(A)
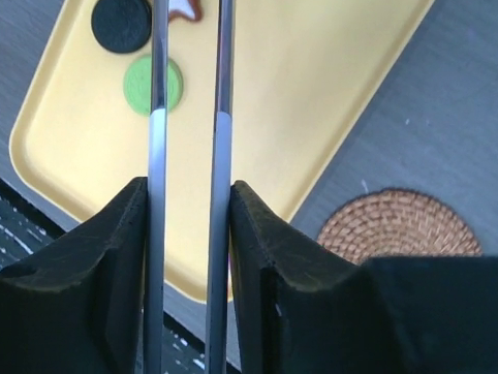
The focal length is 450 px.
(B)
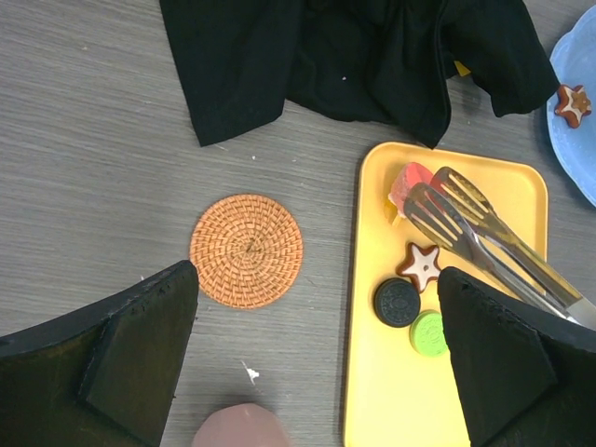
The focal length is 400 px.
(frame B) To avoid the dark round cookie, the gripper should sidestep left.
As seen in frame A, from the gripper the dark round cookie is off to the left.
